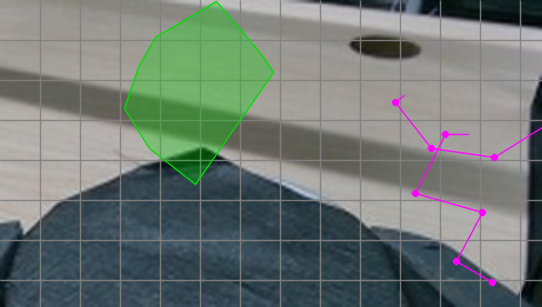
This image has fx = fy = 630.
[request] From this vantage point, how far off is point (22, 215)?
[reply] 27.6 cm
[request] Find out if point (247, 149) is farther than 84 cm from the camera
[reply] No
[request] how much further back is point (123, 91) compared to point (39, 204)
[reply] 11.5 cm
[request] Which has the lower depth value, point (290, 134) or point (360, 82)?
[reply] Point (290, 134)
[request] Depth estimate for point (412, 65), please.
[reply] 46.4 cm
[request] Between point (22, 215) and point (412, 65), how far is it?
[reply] 29.3 cm
